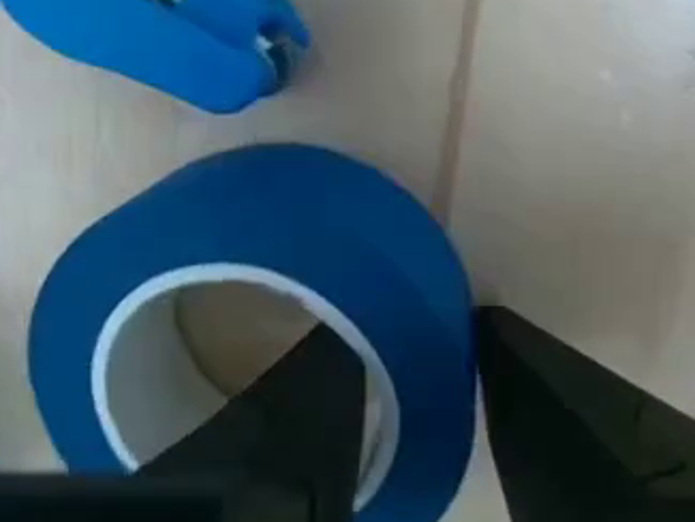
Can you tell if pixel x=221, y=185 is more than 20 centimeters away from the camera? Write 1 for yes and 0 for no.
0
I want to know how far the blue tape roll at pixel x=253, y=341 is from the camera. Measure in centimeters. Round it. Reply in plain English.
11 centimeters, roughly.
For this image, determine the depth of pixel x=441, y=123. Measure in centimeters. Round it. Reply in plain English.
It's about 9 centimeters away.
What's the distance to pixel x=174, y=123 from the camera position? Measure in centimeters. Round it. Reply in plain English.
Estimated at 10 centimeters.
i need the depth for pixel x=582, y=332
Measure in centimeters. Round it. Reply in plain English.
10 centimeters, roughly.
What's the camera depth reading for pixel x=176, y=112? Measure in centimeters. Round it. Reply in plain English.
Its depth is about 10 centimeters.
